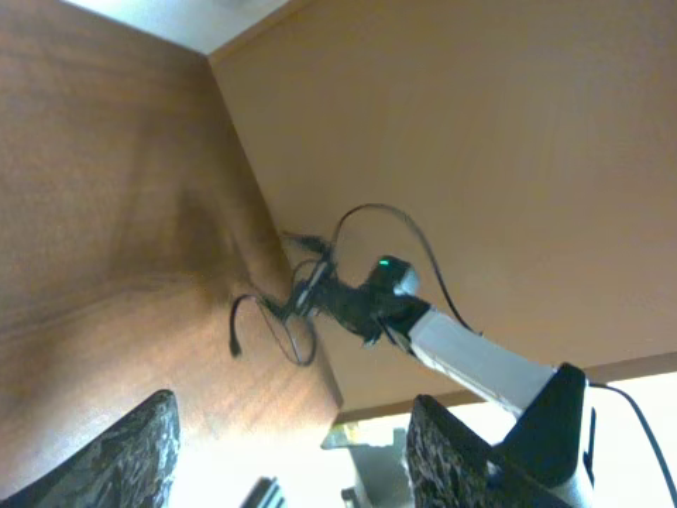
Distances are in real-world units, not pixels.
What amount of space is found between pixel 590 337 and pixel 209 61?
911 millimetres

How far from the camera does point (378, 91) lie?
87.2 centimetres

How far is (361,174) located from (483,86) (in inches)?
10.32

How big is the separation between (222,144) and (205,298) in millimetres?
350

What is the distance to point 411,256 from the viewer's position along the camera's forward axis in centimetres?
89.9

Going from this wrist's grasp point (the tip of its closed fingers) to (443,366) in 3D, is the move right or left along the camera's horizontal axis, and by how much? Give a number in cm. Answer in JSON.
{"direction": "right", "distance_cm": 13.3}

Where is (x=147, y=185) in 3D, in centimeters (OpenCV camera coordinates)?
(-27.6, -9.9, 64.1)

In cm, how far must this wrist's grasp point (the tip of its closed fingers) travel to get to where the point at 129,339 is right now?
49.4

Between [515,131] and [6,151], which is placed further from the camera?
[515,131]

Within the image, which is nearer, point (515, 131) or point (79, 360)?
point (79, 360)

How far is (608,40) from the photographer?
0.746 meters

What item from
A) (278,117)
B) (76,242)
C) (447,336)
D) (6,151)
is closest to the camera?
(6,151)

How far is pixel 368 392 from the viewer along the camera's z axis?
0.976 meters

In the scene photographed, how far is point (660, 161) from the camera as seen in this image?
0.749 m

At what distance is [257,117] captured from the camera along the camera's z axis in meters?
0.956

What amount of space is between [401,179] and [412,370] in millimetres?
380

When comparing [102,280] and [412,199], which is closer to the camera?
[102,280]

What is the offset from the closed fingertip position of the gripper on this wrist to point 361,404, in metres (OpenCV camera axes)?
(0.057, 0.288, 0.891)

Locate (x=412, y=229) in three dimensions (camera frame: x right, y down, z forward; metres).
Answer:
(0.140, -0.047, 0.892)

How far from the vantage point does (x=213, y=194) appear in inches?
31.43

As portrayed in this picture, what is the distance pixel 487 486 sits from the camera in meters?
0.062

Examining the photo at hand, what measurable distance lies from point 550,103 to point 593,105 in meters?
0.062

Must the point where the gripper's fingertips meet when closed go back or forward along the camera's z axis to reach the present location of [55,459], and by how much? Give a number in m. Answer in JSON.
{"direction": "forward", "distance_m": 0.304}

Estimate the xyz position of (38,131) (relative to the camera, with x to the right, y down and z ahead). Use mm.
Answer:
(-345, -141, 498)

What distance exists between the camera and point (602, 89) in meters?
0.759

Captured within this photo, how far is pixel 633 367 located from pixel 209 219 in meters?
0.756

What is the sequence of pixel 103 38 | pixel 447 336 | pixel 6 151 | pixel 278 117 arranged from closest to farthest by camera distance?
pixel 6 151 → pixel 447 336 → pixel 103 38 → pixel 278 117
